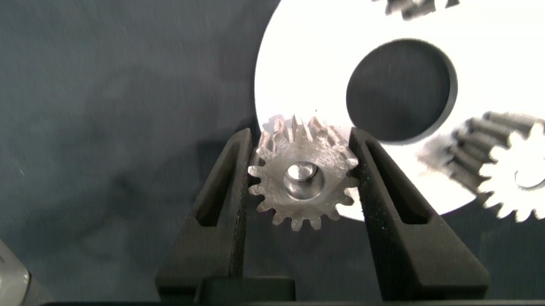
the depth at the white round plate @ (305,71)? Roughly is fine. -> 14 centimetres
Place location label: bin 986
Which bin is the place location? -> Bin 986
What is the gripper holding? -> It is holding a silver metal gear with a hole in its center.
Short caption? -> Metal gear between gripper fingers
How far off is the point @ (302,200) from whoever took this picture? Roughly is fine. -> 11 centimetres
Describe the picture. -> A black two-fingered gripper holds a small metal gear above a dark surface, with a round white plate with a dark central hole and other toothed parts nearby.
